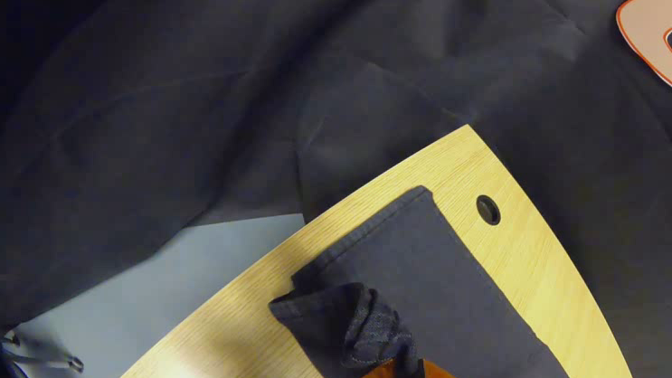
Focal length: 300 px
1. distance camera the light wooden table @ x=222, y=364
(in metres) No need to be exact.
approx. 0.18 metres
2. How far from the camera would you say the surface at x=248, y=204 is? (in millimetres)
approx. 919 millimetres
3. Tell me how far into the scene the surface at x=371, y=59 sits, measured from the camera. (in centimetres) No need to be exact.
approx. 56 centimetres
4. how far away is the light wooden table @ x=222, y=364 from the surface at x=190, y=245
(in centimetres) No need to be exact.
approx. 84 centimetres
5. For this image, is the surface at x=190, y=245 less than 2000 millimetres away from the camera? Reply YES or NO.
YES
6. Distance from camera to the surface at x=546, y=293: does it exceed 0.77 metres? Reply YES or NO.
NO
